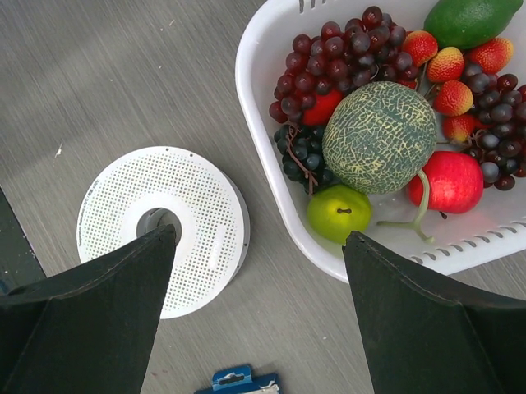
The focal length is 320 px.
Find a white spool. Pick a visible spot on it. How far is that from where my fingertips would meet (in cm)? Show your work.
Where the fingertips would meet: pixel (258, 235), depth: about 14.9 cm
White spool: pixel (197, 197), depth: about 36.9 cm
Ahead = object depth - fingertip depth = 36.9 - 14.9 = 22.0 cm
Right of the fingertips: about -7.3 cm
Down from the fingertips: about -1.7 cm
Straight-line distance = sqrt(ahead^2 + right^2 + down^2) = sqrt(22.0^2 + (-7.3)^2 + (-1.7)^2) = 23.2 cm
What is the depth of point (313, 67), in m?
0.32
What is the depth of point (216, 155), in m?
0.44
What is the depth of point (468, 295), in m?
0.07
